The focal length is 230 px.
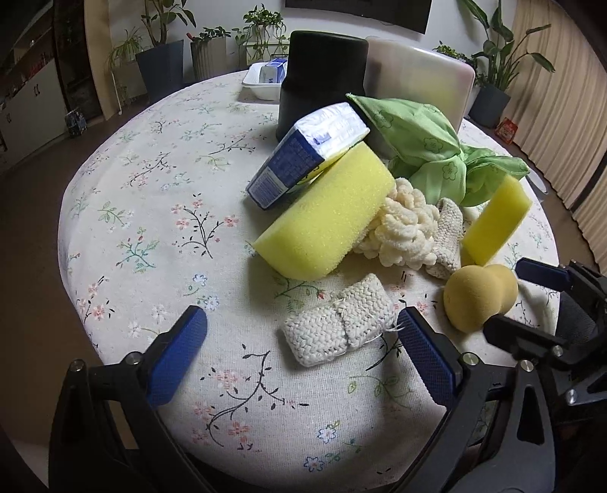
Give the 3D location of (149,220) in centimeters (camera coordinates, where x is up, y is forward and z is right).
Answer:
(1.6, 14.8, -11.4)

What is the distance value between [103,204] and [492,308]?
0.971 ft

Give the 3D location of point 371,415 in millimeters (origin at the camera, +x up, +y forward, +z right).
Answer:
(-82, 85, 33)

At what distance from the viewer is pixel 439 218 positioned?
0.446ft

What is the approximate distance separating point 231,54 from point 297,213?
2.12 metres

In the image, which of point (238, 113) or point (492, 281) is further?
point (238, 113)

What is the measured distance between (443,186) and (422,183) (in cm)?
1.6

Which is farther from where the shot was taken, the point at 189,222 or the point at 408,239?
the point at 189,222

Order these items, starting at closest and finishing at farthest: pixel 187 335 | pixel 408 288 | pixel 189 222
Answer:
pixel 187 335, pixel 408 288, pixel 189 222

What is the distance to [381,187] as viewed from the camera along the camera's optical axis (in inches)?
3.85

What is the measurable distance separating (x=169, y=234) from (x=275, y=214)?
0.249 feet

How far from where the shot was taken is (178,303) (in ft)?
0.38

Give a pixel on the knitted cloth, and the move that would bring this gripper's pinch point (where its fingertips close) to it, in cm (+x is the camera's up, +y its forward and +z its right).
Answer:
(338, 321), offset (0.0, -3.2, 1.6)

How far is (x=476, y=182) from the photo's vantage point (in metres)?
0.15

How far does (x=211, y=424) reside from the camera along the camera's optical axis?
78mm

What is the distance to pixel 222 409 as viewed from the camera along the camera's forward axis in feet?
0.28

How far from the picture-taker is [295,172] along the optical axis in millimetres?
114

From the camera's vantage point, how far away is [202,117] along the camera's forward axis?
0.826 ft
